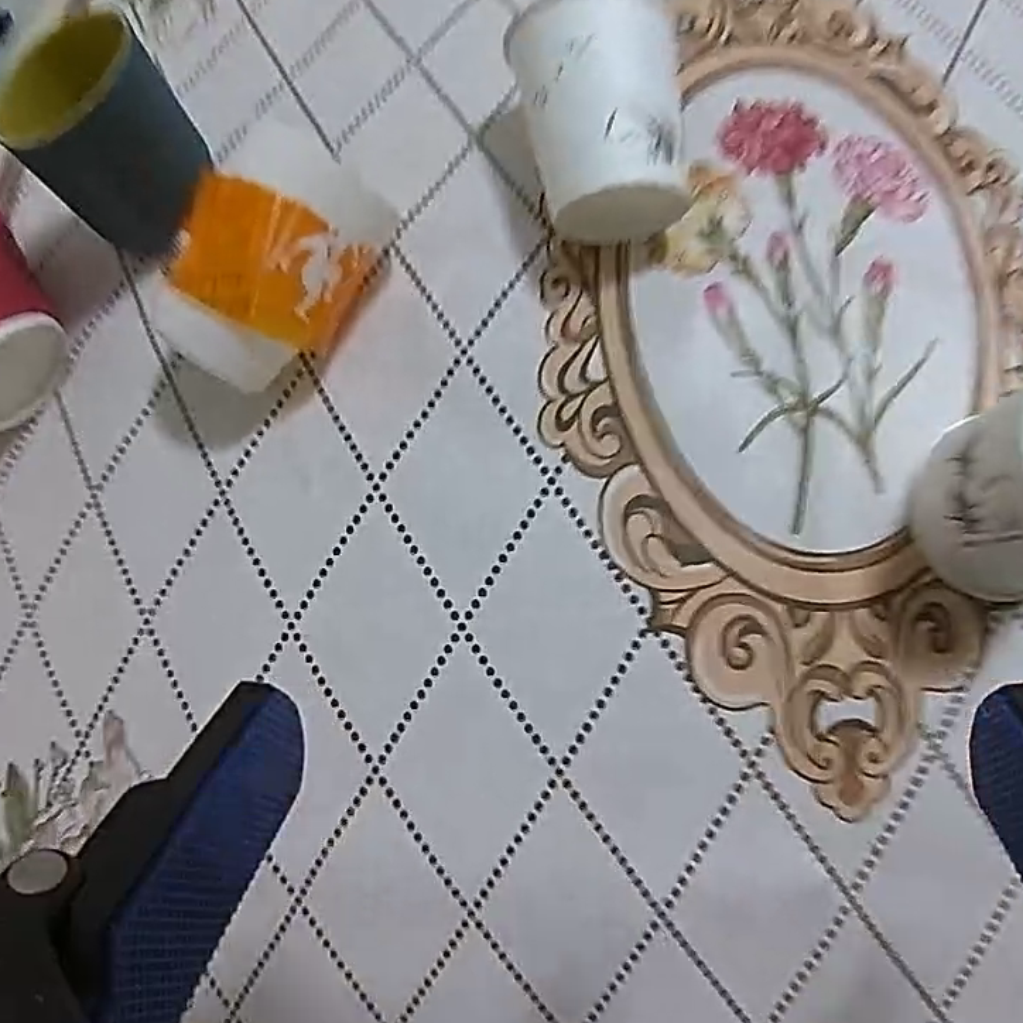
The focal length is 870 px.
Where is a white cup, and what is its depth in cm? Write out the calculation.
Pixel: (591, 58)
Edges: (529, 129), (679, 99)
Span in the image = √((679 − 529)² + (129 − 99)²) = 153 px
Physical span ≈ 5.7 cm
Depth = focal length × physical span ÷ span in the image = 870 × 5.7 ÷ 153 = 32.4 cm
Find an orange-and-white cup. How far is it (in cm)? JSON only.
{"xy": [284, 236], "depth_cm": 27.7}
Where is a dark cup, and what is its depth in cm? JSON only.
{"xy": [88, 109], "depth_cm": 25.6}
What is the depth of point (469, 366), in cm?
32.9
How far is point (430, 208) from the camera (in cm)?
35.2
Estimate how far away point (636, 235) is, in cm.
33.3
